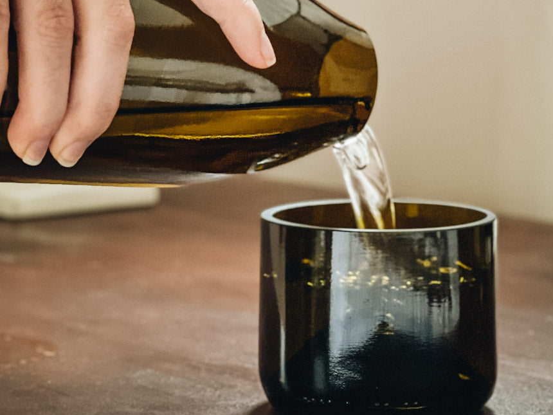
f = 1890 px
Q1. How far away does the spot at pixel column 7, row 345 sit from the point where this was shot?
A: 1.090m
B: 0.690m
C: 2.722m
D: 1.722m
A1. B

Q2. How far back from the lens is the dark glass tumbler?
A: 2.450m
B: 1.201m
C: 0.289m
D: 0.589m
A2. D

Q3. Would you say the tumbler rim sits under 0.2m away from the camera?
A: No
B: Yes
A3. A

